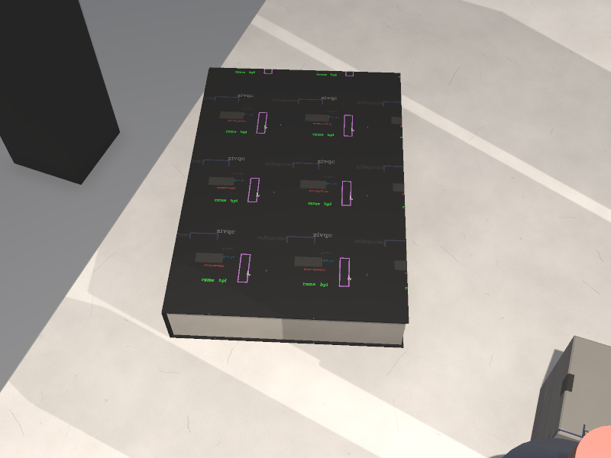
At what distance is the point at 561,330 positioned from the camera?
49.7 centimetres

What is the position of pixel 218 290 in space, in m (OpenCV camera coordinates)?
(-0.058, 0.041, 0.477)

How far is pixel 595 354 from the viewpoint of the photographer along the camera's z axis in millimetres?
402

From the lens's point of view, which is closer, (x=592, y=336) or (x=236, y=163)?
(x=592, y=336)

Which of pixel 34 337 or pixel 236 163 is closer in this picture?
pixel 236 163

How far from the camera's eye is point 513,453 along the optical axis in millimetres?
299

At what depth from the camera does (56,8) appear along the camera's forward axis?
131.0 cm

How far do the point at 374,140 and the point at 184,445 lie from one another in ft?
0.860

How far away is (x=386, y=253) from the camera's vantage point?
49.3cm

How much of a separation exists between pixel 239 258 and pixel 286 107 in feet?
0.485

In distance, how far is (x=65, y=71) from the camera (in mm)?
1390

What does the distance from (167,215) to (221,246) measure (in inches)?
3.19

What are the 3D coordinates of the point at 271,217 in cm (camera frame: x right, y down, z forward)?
(-2.4, -0.8, 51.2)

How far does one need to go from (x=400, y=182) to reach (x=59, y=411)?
0.283 metres

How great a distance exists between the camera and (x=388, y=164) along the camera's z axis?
54.0 centimetres

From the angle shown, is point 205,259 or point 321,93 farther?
point 321,93

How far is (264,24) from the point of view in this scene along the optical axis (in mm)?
692

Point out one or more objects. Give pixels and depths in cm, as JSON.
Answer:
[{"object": "book", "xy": [293, 211], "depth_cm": 51.5}]
